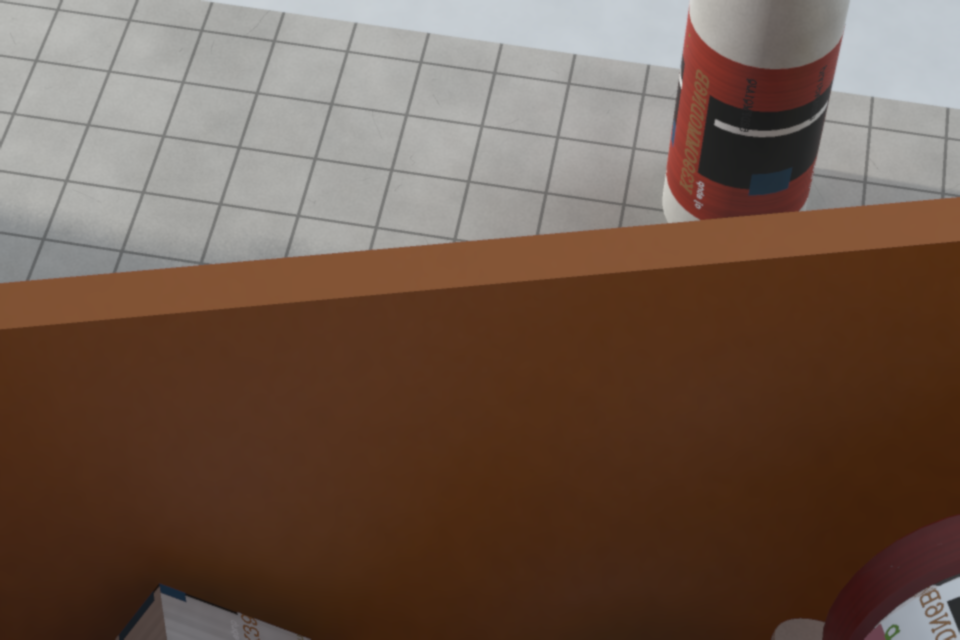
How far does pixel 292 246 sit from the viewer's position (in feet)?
2.577

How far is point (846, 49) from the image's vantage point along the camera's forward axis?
205.0 centimetres

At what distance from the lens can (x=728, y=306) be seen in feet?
1.668

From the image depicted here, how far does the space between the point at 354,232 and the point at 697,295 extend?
11.90 inches

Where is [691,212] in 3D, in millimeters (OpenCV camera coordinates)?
(73, -37, 780)

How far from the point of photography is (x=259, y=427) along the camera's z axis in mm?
518

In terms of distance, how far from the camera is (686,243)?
499mm

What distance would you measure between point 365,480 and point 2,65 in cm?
35.7

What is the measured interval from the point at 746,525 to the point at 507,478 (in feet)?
0.232

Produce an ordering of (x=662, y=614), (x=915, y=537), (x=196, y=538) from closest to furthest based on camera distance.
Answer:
(x=915, y=537), (x=196, y=538), (x=662, y=614)

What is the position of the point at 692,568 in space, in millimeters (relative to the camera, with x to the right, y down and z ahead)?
(55, 65, 593)

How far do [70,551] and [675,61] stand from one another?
154.0cm

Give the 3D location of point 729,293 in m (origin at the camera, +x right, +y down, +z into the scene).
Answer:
(0.055, -0.006, 0.505)

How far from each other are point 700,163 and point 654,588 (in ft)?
0.675

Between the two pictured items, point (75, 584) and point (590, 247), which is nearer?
point (590, 247)

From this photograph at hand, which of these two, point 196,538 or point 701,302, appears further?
point 196,538

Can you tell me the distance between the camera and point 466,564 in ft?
1.887

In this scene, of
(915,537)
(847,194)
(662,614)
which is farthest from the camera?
(847,194)

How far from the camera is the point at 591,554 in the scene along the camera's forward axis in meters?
0.580

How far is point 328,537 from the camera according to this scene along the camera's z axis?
0.557 metres

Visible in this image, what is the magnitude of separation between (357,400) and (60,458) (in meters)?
0.069

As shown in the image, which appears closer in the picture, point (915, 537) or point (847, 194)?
point (915, 537)

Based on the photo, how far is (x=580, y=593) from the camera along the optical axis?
1.949 feet
